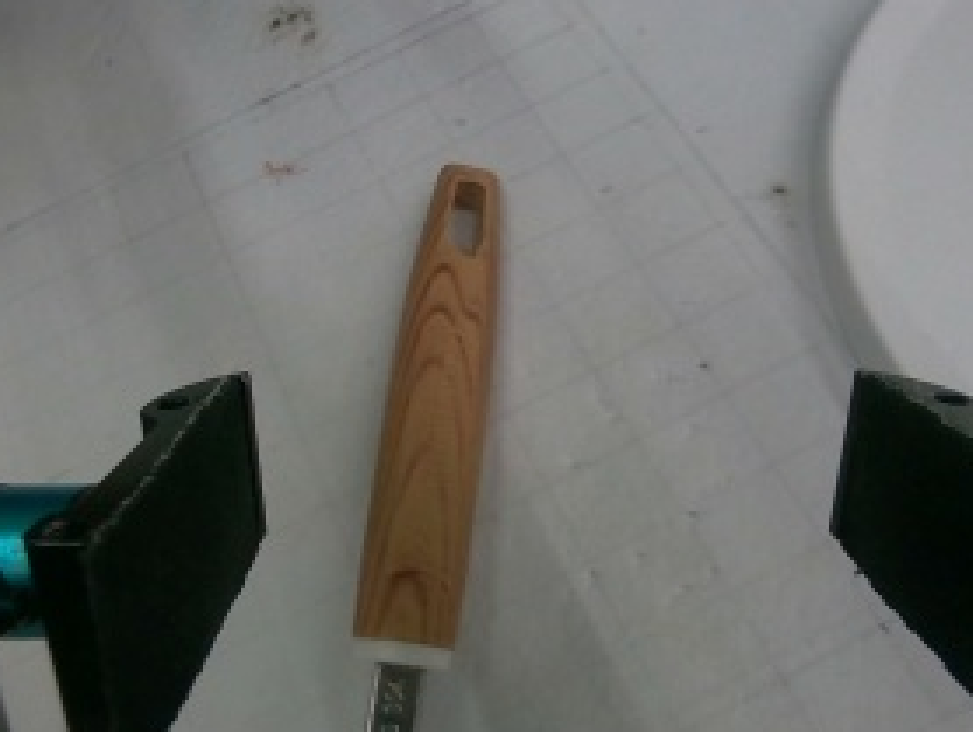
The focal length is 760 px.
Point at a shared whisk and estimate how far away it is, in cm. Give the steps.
Location: (435, 439)
Edges: (376, 478), (477, 493)
Size in pixels = √((477 - 376)² + (493 - 478)²) = 102 px
Physical size ≈ 2.1 cm
Depth = focal length · physical size / size in pixels = 760 · 2.1 / 102 = 15.6 cm
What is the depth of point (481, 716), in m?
0.16
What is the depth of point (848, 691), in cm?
14.8
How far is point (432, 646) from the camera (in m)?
0.15
